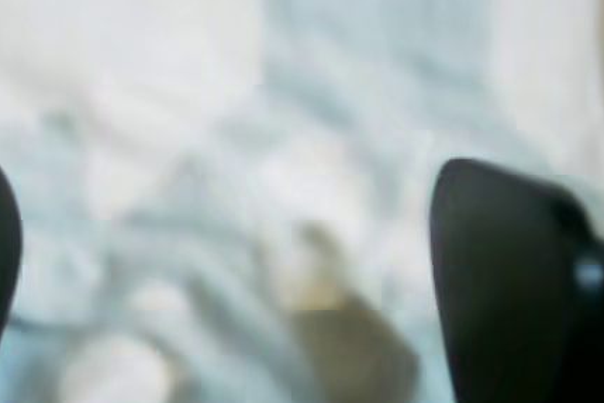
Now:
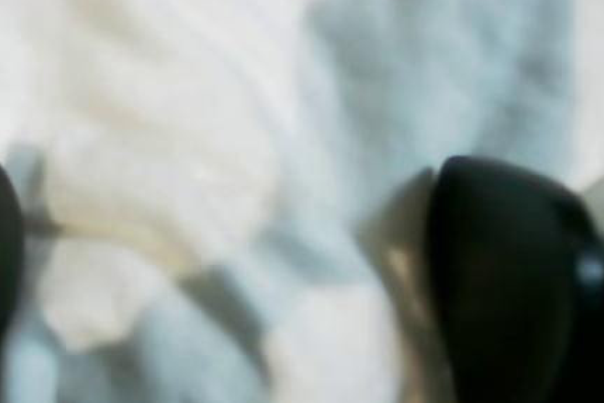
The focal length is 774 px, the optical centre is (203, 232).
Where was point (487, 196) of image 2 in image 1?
on the gripper
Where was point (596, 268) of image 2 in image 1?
on the gripper
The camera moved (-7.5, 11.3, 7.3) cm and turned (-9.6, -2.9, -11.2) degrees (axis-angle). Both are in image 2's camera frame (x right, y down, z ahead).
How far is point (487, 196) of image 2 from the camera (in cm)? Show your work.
Same point in image 1: it moves with the camera, so can't triangulate
Depth by eye ≈ 9.2 cm
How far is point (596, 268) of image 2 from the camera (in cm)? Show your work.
Same point in image 1: it moves with the camera, so can't triangulate
Depth by eye ≈ 7.7 cm
